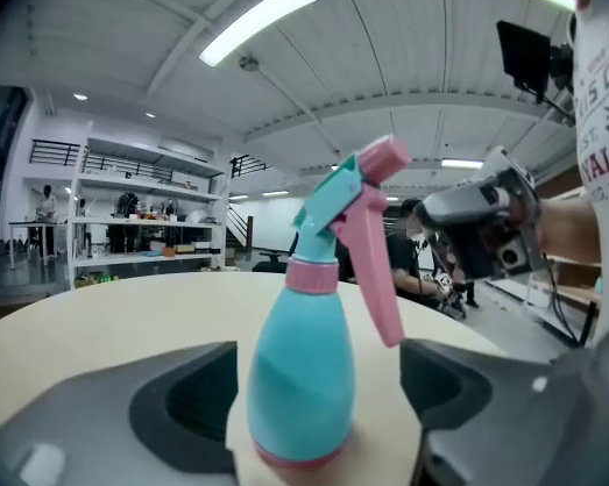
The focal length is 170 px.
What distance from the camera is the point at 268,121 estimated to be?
9.130 ft

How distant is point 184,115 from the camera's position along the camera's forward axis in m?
2.253

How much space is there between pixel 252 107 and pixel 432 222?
10.726ft

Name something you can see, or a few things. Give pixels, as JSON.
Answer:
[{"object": "teal spray bottle", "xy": [301, 377]}]

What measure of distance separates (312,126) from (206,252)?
2684mm

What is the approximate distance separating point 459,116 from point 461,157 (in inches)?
54.65

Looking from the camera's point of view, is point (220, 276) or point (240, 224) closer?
point (220, 276)

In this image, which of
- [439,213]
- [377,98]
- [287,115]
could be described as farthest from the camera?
[287,115]

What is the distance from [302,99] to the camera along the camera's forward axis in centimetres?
218.7

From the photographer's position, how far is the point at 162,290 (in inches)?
17.23

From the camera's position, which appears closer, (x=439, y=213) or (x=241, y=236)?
(x=439, y=213)

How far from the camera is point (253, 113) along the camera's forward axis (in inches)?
100.84

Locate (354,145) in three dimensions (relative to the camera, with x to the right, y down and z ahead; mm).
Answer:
(993, -2015, 3299)

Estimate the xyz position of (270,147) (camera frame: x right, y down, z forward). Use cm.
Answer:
(-76.6, -213.9, 367.6)

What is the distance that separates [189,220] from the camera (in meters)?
2.230

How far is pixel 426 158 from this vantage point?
316.0 cm

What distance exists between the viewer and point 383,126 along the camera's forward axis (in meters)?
2.492

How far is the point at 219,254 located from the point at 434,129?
3.961 metres
